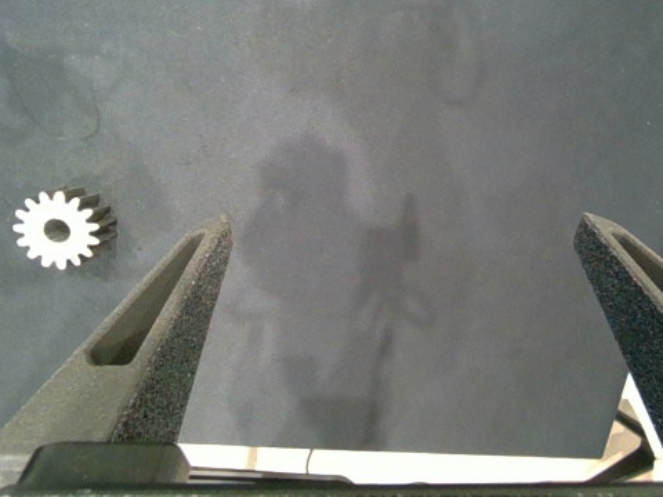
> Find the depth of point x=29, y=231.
The distance from the camera to point x=29, y=231 is 295 mm.
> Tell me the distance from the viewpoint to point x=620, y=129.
Point x=620, y=129 is at a depth of 339 mm.
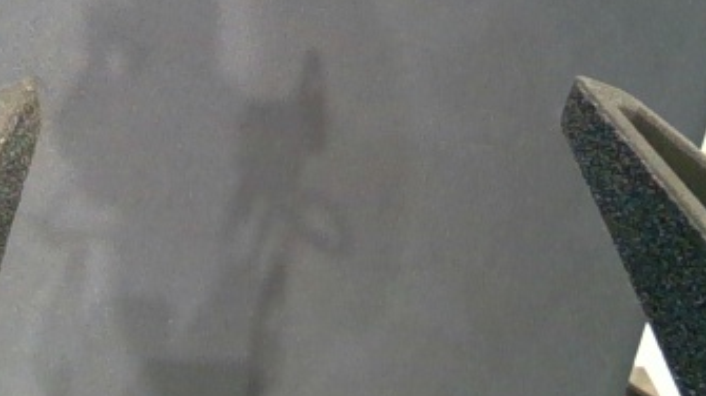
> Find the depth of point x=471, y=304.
The distance from the camera to point x=471, y=304 is 412 mm.
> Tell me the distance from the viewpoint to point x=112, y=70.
Point x=112, y=70 is at a depth of 312 mm.
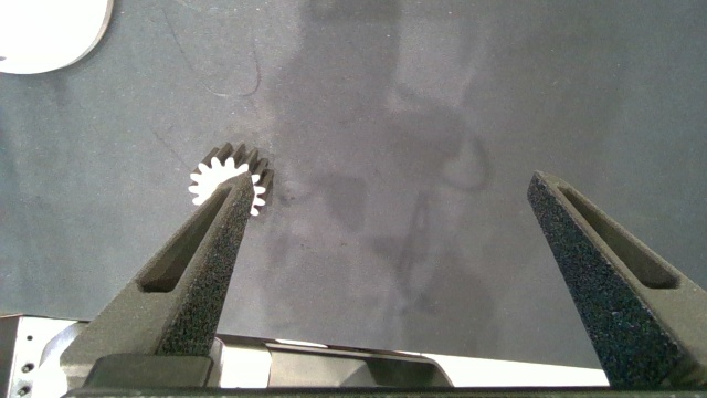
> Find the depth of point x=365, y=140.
The distance from the camera to point x=365, y=140 is 257 mm.
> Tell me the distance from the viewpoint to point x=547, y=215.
Point x=547, y=215 is at a depth of 114 mm.
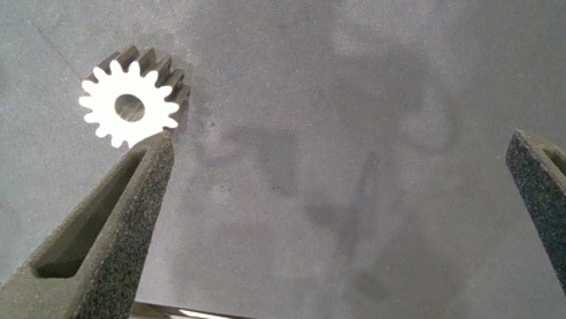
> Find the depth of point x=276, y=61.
The distance from the camera to point x=276, y=61 is 248 mm.
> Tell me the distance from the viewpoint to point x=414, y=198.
Point x=414, y=198 is at a depth of 291 mm.
